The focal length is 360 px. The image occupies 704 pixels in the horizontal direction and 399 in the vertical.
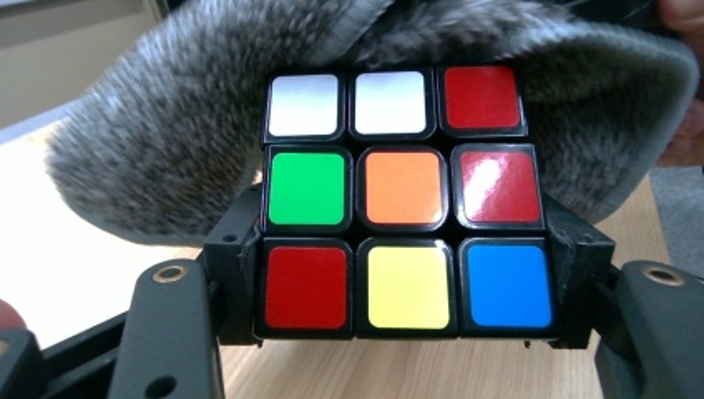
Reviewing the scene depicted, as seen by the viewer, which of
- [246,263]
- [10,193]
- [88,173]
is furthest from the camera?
[10,193]

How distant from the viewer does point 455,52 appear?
88mm

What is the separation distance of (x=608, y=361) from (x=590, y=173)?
0.08 metres

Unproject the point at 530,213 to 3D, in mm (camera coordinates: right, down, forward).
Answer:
(40, 3, 80)

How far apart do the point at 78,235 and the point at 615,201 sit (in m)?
0.32

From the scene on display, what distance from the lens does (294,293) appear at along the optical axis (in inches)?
3.10

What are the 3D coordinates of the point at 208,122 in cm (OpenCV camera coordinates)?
(-4.6, -2.5, 11.6)

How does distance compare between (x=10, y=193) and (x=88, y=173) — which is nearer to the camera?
(x=88, y=173)

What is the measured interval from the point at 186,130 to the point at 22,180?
1.068 feet

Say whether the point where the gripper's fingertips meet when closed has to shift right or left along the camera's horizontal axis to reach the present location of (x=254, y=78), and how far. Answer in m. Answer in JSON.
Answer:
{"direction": "left", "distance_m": 0.036}

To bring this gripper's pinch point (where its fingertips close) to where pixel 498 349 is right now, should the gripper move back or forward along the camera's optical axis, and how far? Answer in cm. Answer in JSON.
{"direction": "forward", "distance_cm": 6.0}

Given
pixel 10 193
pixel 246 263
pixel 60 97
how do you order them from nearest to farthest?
pixel 246 263, pixel 10 193, pixel 60 97

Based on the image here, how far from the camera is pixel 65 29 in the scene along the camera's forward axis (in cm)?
132.6

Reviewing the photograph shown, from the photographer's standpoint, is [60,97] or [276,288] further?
[60,97]

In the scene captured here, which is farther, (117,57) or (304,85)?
(117,57)

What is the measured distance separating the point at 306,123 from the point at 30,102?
169.5 cm

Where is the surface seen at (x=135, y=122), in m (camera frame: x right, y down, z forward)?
(-0.069, -0.025, 0.115)

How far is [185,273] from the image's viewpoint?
7.1 cm

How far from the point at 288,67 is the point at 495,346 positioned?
158 millimetres

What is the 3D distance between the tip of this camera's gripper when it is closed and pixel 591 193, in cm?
7.6

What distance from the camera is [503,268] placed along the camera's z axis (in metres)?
0.08

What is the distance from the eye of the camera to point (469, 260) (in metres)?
0.08

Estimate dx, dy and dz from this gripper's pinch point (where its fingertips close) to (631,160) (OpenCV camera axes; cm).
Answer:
(8.2, -1.5, 0.6)

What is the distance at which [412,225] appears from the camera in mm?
81

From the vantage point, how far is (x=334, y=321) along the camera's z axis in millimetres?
77

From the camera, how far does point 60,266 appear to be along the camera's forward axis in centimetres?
23.7
